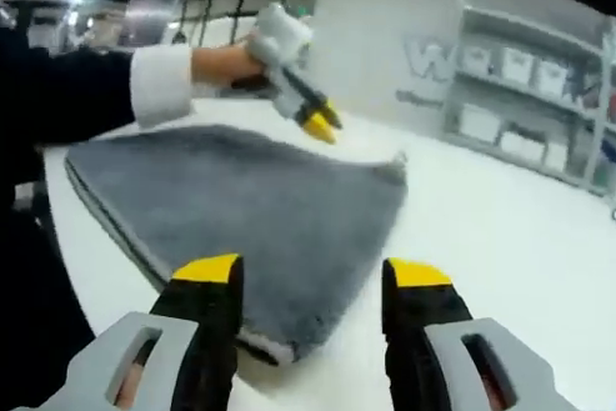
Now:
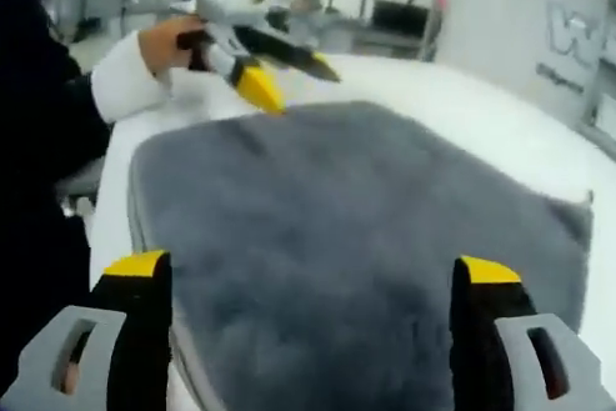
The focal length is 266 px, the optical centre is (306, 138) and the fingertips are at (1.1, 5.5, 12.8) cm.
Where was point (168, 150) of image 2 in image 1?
[93, 154]
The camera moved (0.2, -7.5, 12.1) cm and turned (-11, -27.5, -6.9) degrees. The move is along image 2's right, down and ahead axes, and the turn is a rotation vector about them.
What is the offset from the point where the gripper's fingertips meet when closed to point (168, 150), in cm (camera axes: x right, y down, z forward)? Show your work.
Same point in image 1: (93, 154)
Lens distortion: too large to triangulate
Depth ≈ 19.0 cm
Right of the camera ≈ -11.0 cm
Down from the camera ≈ 0.9 cm
From the fingertips = (right, down, depth) − fingertips = (-11.0, 0.9, 19.0) − (1.1, 5.5, 12.8) = (-12.1, -4.6, 6.2) cm
Between the fingers? no
